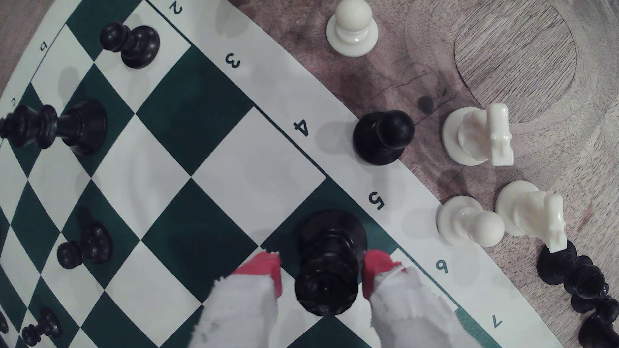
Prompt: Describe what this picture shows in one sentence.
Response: A gripper with red-tipped fingers is around a black chess piece on a green and white chessboard, with other black and white pieces nearby.

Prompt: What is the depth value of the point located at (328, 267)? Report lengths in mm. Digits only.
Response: 101

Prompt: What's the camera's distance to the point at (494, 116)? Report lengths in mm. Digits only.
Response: 107

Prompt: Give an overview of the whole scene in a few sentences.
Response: A green and white chessboard with numbers along its pale border lies on a wooden surface, with several black pieces standing on its squares. Black and white pieces also sit off the board on the wood to the right. At the bottom, two gripper fingers with red tips are on either side of a black chess piece.

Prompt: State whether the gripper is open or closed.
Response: The gripper is closed around a black chess piece, with its fingers held apart by the piece.

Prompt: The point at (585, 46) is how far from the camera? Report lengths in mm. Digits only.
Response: 132

